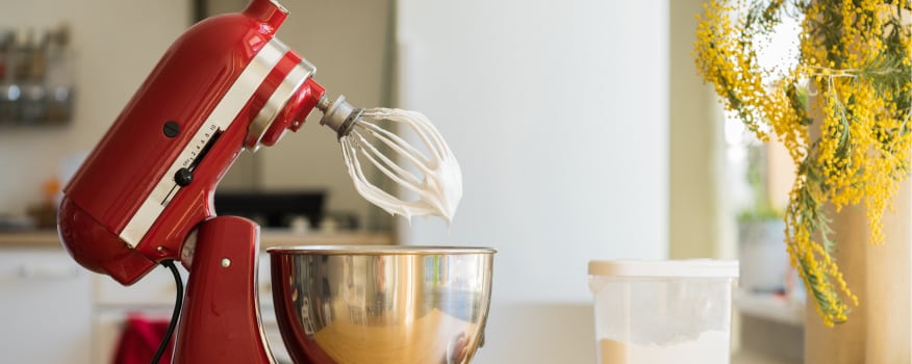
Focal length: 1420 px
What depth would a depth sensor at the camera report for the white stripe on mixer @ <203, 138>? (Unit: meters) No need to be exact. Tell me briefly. Roughly 1.4 m.
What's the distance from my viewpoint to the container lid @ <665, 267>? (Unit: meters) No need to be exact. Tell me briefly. Close to 1.4 m.
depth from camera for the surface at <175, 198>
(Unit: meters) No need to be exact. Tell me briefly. Close to 1.4 m.
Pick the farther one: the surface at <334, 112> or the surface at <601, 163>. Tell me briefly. The surface at <601, 163> is farther.
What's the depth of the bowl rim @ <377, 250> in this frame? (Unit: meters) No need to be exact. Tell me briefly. That's 1.3 m.
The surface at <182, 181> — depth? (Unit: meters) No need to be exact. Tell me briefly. 1.4 m, roughly.
